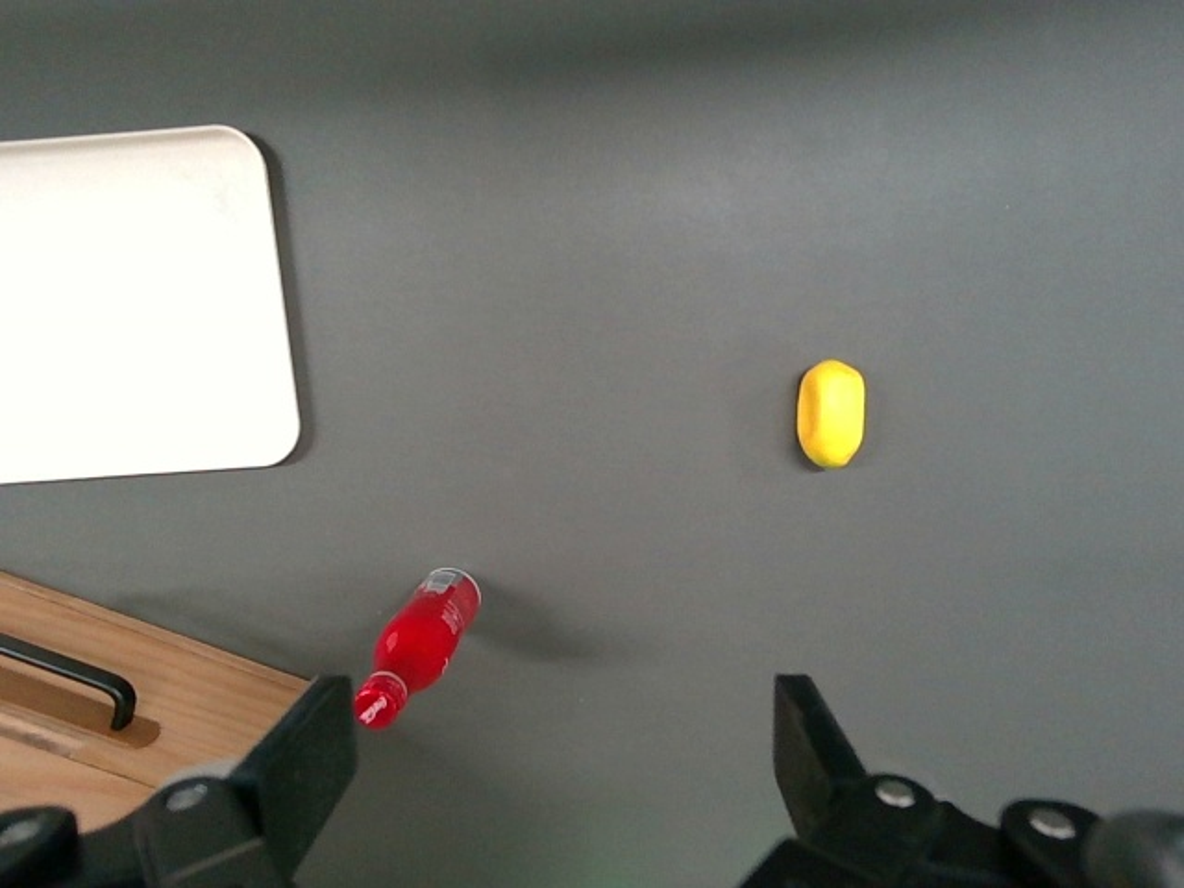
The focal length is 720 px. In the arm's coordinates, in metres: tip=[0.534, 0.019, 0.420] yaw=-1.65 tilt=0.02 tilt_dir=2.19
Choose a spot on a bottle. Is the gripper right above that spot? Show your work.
Bottle: pixel (417, 642)
Spot straight below the gripper: (597, 436)
Error right in the picture ≈ -0.126 m
Error up in the picture ≈ -0.126 m
Picture right, in the arm's axes = (cos(yaw), sin(yaw)) = (cos(-1.65), sin(-1.65)) = (-0.079, -0.997)
Picture up, in the arm's axes = (-sin(yaw), cos(yaw)) = (0.997, -0.079)
Move = error right × picture right + error up × picture up = -0.126 × (-0.079, -0.997) + (-0.126) × (0.997, -0.079) = (-0.116, 0.136) m
New position = tip + move = (0.534, 0.019) + (-0.116, 0.136) = (0.418, 0.155) m
Distance to move = √((-0.116)² + 0.136²) = 0.179 m
Lined up (within 0.02 m)? 0.179 ≥ 0.02, so no
